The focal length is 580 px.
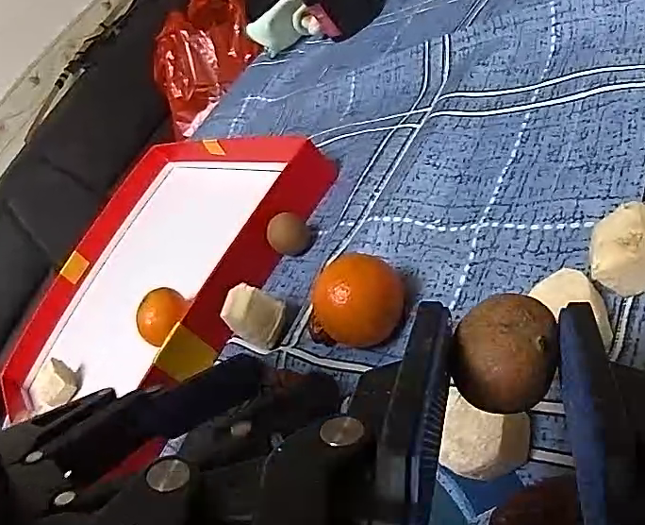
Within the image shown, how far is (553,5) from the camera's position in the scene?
0.28m

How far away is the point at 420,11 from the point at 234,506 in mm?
404

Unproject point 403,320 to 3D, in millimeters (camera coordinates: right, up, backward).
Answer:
(30, -22, -218)

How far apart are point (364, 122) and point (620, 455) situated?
0.989 ft

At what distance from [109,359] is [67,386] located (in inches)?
1.62

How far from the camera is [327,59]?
0.47 metres

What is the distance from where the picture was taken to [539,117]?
238 millimetres

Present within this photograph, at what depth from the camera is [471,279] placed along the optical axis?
208mm

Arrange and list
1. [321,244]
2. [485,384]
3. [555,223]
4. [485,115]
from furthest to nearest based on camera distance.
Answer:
1. [321,244]
2. [485,115]
3. [555,223]
4. [485,384]

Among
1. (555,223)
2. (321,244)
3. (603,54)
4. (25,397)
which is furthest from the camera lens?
(25,397)

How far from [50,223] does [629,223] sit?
1275mm

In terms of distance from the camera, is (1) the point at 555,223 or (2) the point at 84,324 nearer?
(1) the point at 555,223

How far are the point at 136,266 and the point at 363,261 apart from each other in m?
0.28

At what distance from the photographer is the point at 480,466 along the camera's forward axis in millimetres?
144

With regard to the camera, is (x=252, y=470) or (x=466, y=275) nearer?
(x=252, y=470)

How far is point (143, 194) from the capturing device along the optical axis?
51.8 cm

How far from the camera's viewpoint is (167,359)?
279 mm

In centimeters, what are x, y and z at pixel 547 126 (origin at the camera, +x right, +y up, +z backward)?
(9.6, 5.8, -23.1)

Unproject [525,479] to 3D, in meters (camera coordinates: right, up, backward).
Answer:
(0.052, -0.062, -0.148)

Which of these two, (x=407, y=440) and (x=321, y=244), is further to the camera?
(x=321, y=244)

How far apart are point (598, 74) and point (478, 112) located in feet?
0.21

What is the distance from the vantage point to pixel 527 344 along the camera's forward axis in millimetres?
105

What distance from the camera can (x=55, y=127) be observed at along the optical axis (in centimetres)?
126.5
